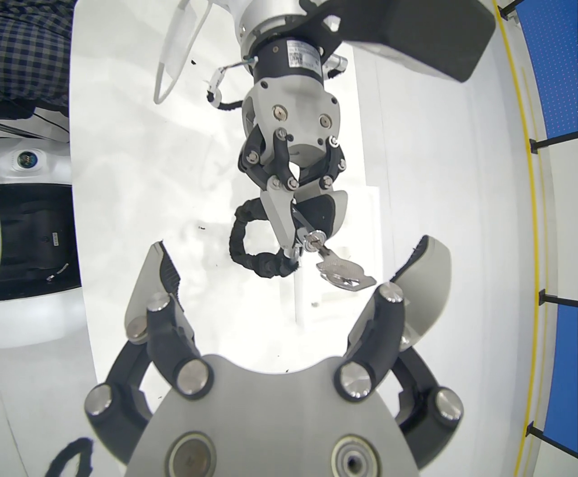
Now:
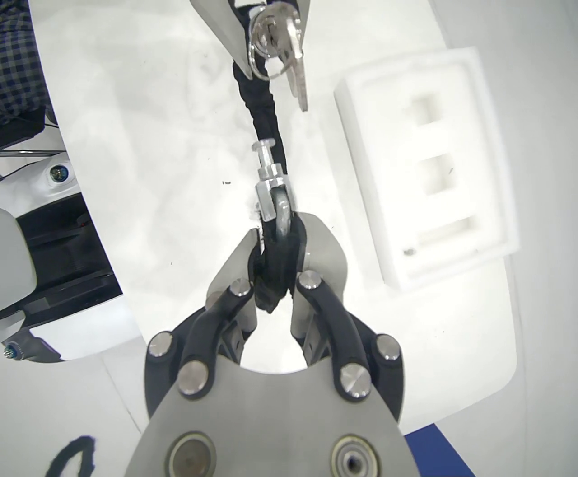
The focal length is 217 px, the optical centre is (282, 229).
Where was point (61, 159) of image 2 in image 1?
[34, 146]
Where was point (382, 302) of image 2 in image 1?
[291, 337]
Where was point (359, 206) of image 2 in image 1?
hidden
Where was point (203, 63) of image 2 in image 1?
[209, 142]
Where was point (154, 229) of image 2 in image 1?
[131, 249]
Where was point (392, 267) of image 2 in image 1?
[302, 313]
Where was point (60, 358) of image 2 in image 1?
out of view
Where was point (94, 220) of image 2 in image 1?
[78, 229]
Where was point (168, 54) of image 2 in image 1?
[185, 126]
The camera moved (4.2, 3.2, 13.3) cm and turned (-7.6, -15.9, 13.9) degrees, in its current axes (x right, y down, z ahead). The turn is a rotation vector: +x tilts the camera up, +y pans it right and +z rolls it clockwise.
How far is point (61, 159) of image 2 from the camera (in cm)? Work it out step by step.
Match in image 1: (34, 146)
Lens distortion: too large to triangulate
Estimated depth ≈ 52.8 cm
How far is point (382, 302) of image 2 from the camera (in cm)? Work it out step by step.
Match in image 1: (291, 337)
Lens distortion: small
Corrected for the turn = (291, 337) rotated by (7.6, 15.9, -13.9) degrees = (374, 296)
Disparity in x = 374 - 382 = -8 px, too small to triangulate
Estimated depth ≈ 34.1 cm
